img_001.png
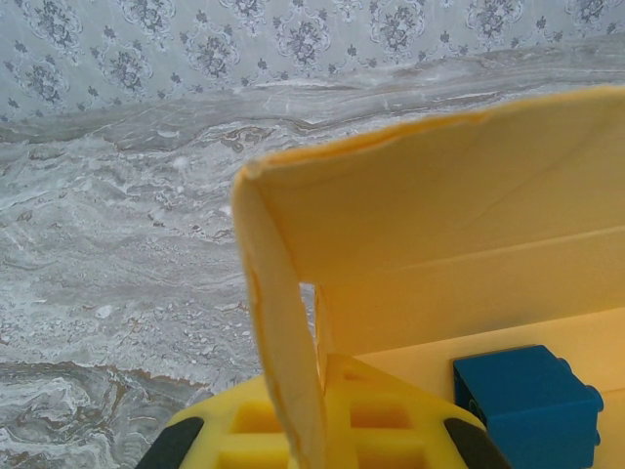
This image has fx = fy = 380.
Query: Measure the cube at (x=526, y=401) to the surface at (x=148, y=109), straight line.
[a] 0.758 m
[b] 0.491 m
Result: [b] 0.491 m
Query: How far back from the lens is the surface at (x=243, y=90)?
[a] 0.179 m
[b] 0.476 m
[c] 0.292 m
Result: [b] 0.476 m
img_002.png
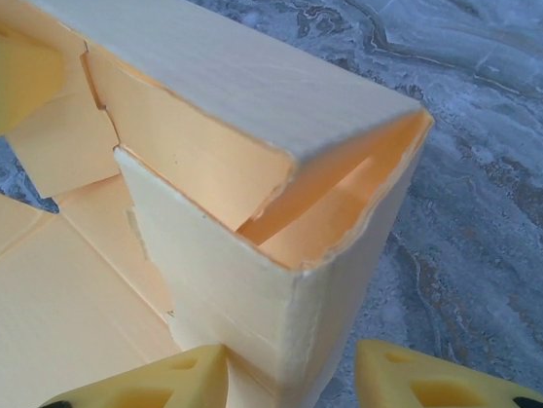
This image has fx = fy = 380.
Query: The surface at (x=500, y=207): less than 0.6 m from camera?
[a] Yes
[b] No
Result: [a] Yes
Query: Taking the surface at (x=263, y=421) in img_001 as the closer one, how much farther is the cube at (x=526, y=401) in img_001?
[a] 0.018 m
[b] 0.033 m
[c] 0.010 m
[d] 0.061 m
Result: [d] 0.061 m
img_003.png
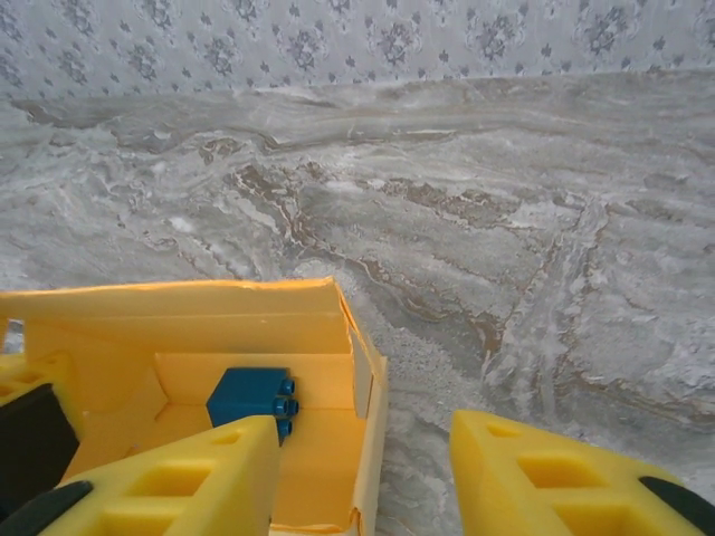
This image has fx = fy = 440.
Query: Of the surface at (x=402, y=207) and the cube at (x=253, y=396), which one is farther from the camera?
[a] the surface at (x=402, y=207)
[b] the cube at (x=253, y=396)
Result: [a] the surface at (x=402, y=207)
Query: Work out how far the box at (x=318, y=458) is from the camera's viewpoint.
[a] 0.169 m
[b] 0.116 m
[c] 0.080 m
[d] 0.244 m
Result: [d] 0.244 m
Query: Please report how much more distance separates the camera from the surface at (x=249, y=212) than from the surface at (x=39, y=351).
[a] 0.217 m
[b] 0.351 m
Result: [a] 0.217 m
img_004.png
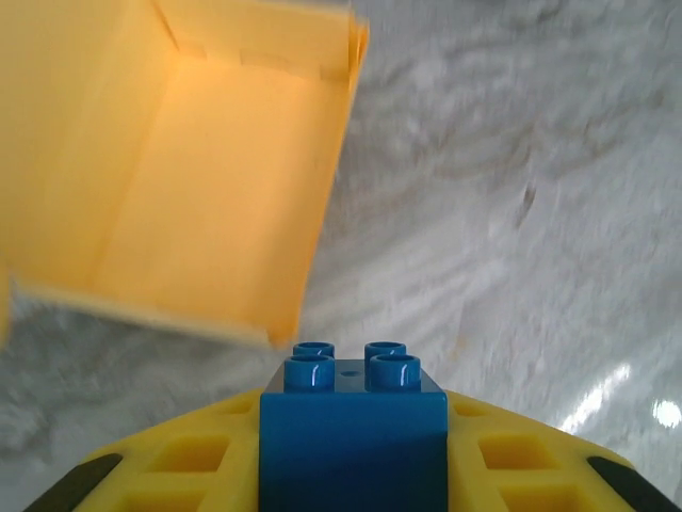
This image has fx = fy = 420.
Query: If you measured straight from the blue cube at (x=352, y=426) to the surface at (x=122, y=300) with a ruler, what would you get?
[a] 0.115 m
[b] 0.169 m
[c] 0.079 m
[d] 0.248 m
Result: [b] 0.169 m
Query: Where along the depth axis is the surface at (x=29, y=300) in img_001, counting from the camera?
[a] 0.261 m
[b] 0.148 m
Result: [a] 0.261 m
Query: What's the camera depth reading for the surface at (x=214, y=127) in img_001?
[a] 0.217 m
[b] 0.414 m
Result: [b] 0.414 m
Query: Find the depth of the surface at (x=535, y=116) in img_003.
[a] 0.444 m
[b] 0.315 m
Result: [a] 0.444 m
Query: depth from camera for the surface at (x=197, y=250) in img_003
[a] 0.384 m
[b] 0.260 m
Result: [a] 0.384 m
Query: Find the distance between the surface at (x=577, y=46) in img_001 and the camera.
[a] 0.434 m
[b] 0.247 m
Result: [a] 0.434 m
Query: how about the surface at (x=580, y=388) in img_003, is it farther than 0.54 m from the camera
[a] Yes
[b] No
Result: [b] No
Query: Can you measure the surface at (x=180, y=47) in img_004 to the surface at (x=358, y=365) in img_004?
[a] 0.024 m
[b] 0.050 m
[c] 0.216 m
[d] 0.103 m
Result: [c] 0.216 m
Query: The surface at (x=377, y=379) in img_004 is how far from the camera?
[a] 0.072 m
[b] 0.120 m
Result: [a] 0.072 m
